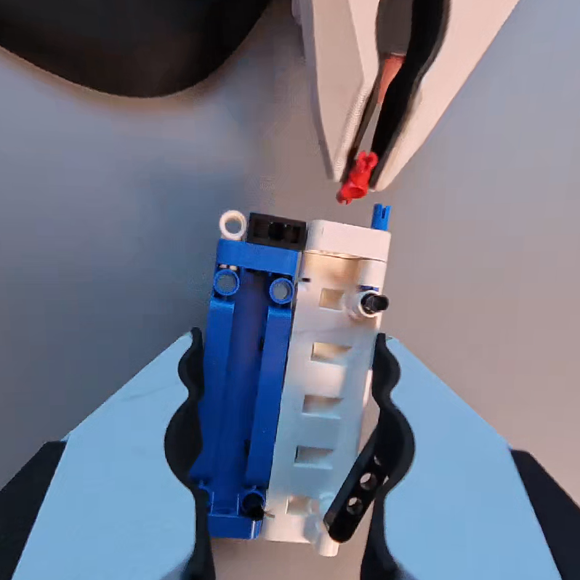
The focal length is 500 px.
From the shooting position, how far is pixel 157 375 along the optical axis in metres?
0.110

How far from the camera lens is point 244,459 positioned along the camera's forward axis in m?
0.142

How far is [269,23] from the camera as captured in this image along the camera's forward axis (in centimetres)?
21.3

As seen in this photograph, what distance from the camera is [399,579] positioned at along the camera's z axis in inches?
2.48

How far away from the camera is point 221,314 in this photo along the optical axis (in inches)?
5.62

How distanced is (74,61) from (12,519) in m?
0.162

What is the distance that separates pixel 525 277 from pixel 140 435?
16.0 centimetres

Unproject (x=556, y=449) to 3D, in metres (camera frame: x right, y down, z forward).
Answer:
(0.099, 0.060, 0.174)

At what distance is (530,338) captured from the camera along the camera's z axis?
0.186 meters

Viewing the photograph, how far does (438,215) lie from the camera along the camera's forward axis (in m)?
0.197

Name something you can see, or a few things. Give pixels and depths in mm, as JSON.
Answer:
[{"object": "blue peg", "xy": [381, 214], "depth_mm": 148}]

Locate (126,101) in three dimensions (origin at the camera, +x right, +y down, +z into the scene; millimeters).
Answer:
(-58, -64, 196)

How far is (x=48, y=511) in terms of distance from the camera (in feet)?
0.240
